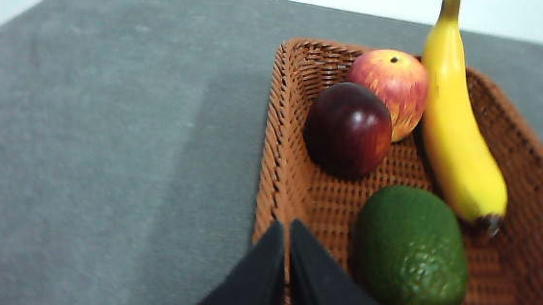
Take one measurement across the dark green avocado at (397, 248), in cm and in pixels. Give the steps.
True size ≈ 6.0 cm
Endpoints: (351, 243), (465, 257)
Size in the image = sqrt((465 - 351)^2 + (257 - 243)^2) = 115 px
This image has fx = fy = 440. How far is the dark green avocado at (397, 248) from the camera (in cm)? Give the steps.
Distance from the camera = focal length * true size / size in the image = 440 * 6.0 / 115 = 23.0 cm
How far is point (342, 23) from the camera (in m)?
0.652
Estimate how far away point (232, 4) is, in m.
0.645
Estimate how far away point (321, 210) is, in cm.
29.4
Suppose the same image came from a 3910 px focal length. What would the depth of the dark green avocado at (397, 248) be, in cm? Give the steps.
Distance from the camera = focal length * true size / size in the image = 3910 * 6.0 / 115 = 204.0 cm
